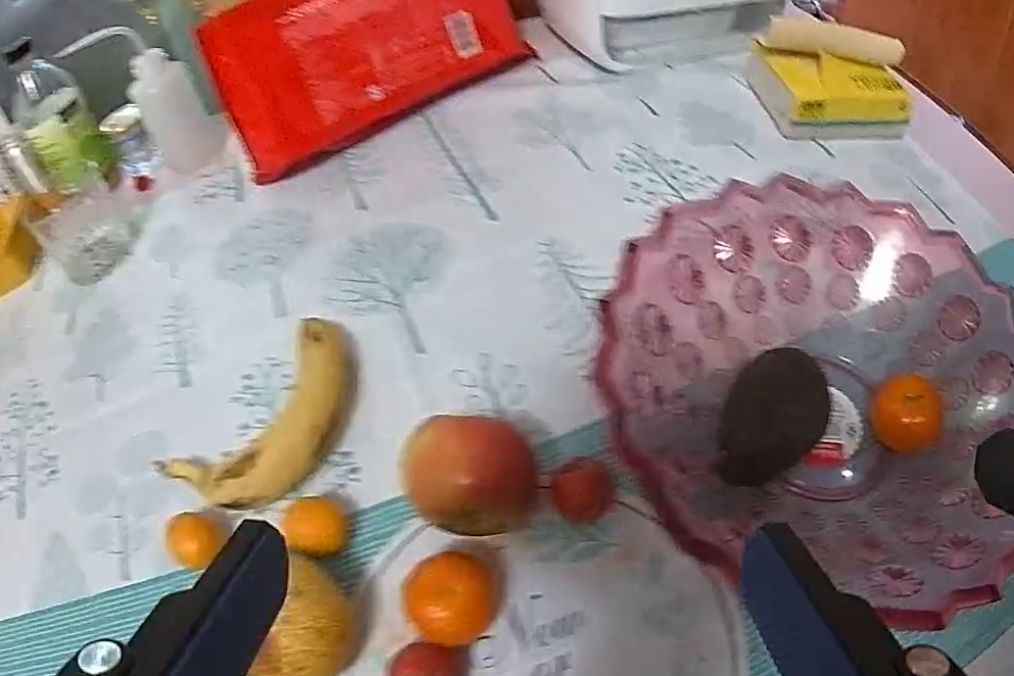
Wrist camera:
Assuming the axes x right, y down, z forward, what is the location of the curved yellow banana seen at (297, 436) in m relative to the camera?

[-0.117, 0.042, 0.336]

Express the location of the smooth red apple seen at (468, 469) relative to the camera as a 3D vector in m, with the axes being x right, y down, z forward.

[-0.018, 0.049, 0.284]

